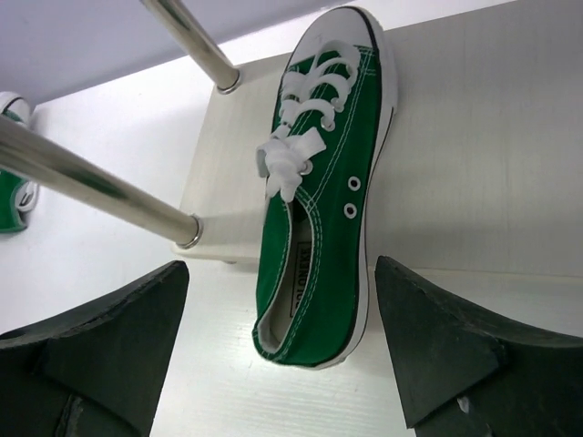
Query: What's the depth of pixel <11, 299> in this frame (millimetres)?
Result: approx. 498 mm
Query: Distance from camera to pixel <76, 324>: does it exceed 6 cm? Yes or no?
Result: yes
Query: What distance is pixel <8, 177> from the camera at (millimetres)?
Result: approx. 553 mm
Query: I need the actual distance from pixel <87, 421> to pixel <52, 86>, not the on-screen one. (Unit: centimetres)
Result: approx. 74.1 cm
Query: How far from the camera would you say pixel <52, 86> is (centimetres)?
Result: approx. 64.0 cm
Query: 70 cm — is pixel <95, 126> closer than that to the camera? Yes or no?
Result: yes
